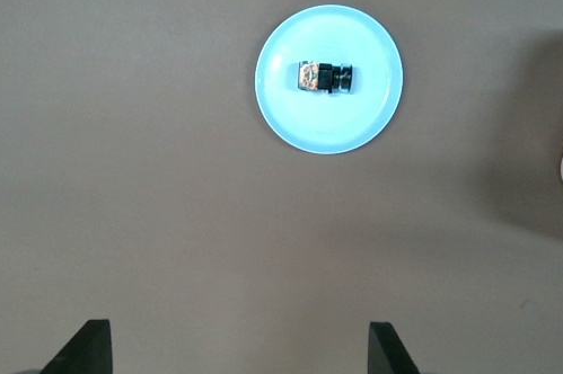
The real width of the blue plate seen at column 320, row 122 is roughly 18.5 cm.
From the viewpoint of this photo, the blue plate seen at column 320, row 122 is 57.4 cm away.
